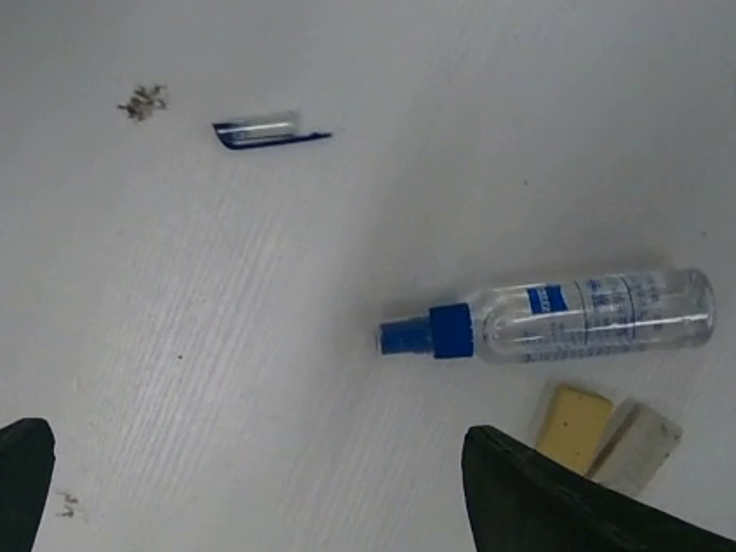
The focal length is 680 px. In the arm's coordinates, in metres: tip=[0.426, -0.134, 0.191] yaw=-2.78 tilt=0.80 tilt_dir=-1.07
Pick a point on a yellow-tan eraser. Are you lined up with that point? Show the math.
Yellow-tan eraser: at (576, 418)
Going straight down, the gripper lands at: (321, 364)
Offset right in the picture ~ 0.110 m
Offset up in the picture ~ -0.020 m
Picture right, in the arm's axes = (cos(yaw), sin(yaw)) = (cos(-2.78), sin(-2.78)) = (-0.935, -0.354)
Picture up, in the arm's axes = (-sin(yaw), cos(yaw)) = (0.354, -0.935)
Move = offset right * picture right + offset up * picture up = 0.110 * (-0.935, -0.354) + (-0.020) * (0.354, -0.935) = (-0.110, -0.020) m
Target = tip + move = (0.426, -0.134) + (-0.110, -0.020) = (0.316, -0.154) m
Distance to move = sqrt((-0.110)**2 + (-0.020)**2) = 0.112 m
Lined up (within 0.02 m)? 0.112 >= 0.02, so no
